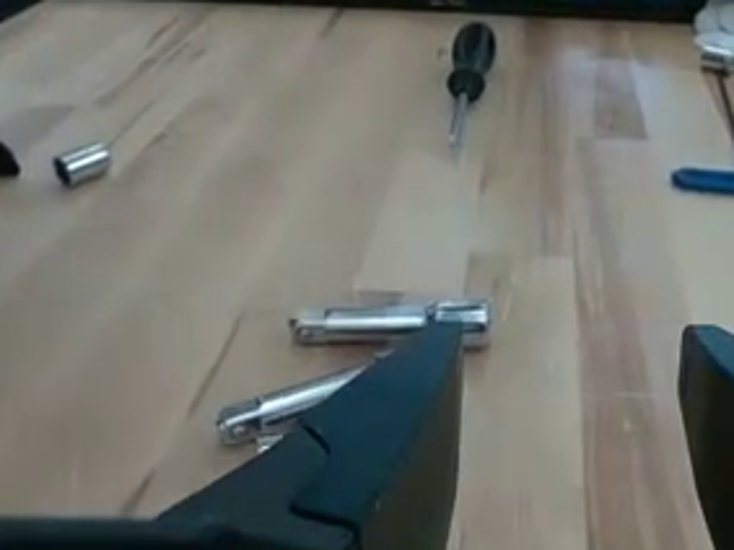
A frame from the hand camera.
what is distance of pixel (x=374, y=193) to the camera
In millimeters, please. 403
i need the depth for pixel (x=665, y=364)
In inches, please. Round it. 11
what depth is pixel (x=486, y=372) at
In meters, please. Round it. 0.29
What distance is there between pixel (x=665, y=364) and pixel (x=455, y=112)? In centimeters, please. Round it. 23
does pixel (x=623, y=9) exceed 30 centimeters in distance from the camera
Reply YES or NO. YES
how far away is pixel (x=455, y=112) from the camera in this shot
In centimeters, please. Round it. 47
